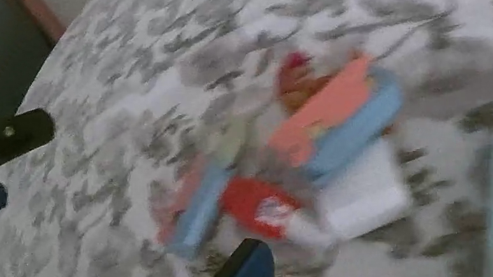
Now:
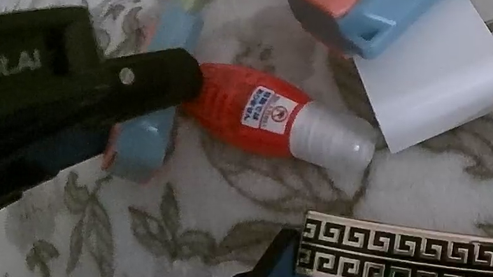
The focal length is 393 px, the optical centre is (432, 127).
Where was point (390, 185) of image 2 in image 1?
[344, 260]
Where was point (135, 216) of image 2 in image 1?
[192, 272]
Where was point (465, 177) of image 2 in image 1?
[388, 257]
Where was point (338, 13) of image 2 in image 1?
[299, 165]
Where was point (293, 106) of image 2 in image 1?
[289, 209]
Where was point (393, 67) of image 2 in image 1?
[337, 192]
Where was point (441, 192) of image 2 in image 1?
[374, 266]
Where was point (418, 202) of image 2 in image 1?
[360, 272]
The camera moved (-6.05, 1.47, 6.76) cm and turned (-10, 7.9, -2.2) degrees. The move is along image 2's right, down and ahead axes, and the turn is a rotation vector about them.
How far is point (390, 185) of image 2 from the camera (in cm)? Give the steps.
Same point in image 1: (344, 260)
Lens distortion: too large to triangulate
Depth ≈ 12.6 cm
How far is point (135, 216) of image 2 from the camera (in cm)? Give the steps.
Same point in image 1: (192, 272)
Lens distortion: too large to triangulate
Depth ≈ 12.3 cm
